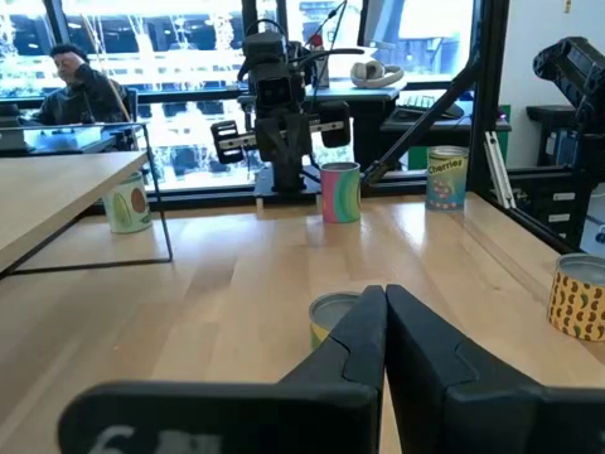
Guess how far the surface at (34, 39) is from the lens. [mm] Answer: 2909 millimeters
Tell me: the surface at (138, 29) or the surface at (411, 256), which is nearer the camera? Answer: the surface at (411, 256)
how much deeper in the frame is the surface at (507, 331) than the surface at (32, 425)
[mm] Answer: 51 millimeters
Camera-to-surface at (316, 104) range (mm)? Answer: 566 millimeters
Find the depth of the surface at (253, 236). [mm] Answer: 627 millimeters
